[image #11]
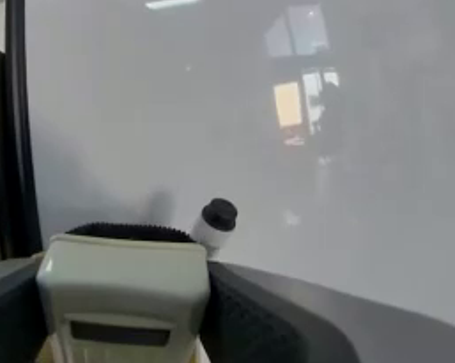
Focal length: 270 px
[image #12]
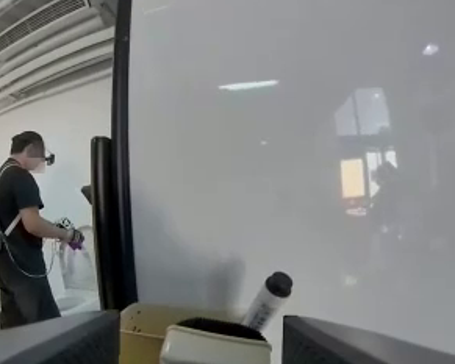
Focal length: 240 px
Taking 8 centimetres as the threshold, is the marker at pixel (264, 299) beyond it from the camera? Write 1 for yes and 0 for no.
1
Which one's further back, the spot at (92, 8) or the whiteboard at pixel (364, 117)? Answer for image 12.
spot at (92, 8)
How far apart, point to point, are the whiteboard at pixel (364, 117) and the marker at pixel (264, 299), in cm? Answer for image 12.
17.5
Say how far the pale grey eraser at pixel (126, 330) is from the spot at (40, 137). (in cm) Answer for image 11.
15.7
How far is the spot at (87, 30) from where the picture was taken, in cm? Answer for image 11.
15.5
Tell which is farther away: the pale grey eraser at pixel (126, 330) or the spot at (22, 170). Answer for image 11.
spot at (22, 170)
